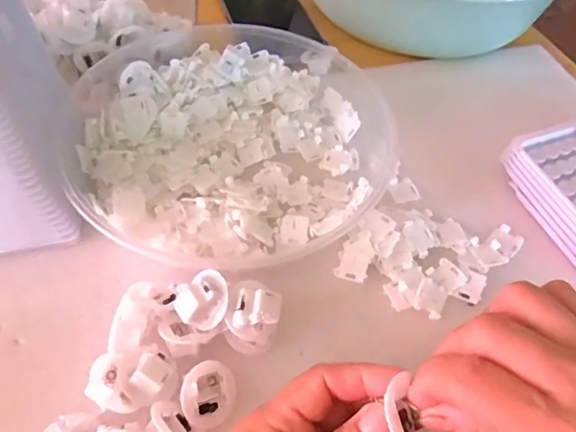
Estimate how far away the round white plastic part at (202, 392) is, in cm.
26.9
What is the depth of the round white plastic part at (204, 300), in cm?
28.0
